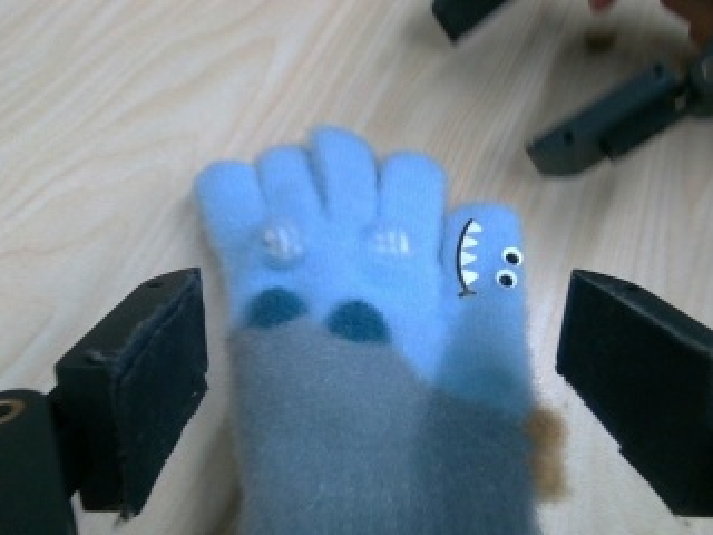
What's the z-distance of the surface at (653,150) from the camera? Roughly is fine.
19 centimetres
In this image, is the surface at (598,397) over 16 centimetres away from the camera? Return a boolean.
False
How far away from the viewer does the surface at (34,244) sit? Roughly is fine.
13 centimetres
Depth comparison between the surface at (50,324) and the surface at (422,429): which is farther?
The surface at (50,324)
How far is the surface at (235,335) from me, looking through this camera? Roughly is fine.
9 centimetres
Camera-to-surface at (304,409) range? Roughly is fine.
8 centimetres
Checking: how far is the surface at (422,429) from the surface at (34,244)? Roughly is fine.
12 centimetres
